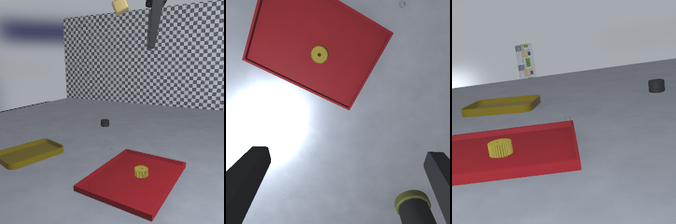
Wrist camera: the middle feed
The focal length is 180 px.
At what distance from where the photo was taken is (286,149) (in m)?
0.423

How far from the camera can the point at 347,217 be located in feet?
1.684

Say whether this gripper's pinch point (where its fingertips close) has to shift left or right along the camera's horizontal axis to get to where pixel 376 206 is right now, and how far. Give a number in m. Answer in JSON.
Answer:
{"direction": "right", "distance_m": 0.100}

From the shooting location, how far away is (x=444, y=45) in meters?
0.310

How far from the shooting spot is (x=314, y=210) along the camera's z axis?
1.663 ft

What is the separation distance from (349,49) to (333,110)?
124mm

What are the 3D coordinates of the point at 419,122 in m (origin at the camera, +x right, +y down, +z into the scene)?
(0.173, 0.023, 0.376)

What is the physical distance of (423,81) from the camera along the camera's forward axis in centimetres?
33.8

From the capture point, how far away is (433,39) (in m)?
0.307

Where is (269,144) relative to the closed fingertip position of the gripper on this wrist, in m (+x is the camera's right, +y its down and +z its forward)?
(-0.159, 0.053, 0.331)

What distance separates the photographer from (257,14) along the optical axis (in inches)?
11.83

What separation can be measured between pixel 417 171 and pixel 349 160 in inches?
6.70

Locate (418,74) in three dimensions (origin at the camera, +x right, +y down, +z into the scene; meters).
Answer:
(0.152, -0.070, 0.334)

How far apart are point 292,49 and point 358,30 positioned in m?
0.120

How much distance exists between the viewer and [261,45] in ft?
1.070

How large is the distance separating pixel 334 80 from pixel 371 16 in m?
0.125

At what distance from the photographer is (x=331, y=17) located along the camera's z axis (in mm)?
300

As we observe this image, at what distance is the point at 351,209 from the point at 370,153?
7.72 inches

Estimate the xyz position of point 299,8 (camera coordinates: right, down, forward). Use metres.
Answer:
(-0.062, -0.168, 0.298)

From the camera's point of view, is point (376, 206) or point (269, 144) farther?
point (376, 206)

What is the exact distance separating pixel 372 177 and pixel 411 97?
223mm
